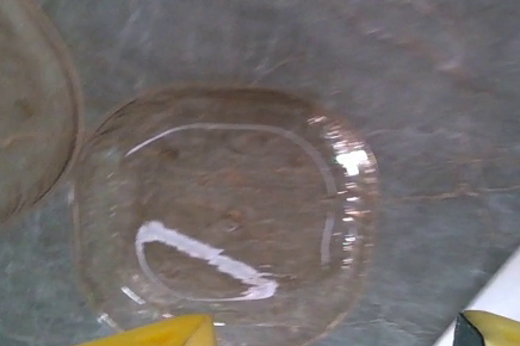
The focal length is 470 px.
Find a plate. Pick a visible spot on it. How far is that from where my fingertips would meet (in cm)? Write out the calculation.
Where the fingertips would meet: at (329, 338), depth ≈ 9.4 cm
Plate: at (228, 218), depth ≈ 24.4 cm
Ahead = object depth − fingertip depth = 24.4 − 9.4 = 15.0 cm
Right of the fingertips ≈ -5.1 cm
Down from the fingertips ≈ -0.6 cm
Distance = √(ahead² + right² + down²) = √(15.0² + (-5.1)² + (-0.6)²) = 15.9 cm
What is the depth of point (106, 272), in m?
0.25
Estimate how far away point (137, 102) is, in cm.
22.3
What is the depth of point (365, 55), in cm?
22.8
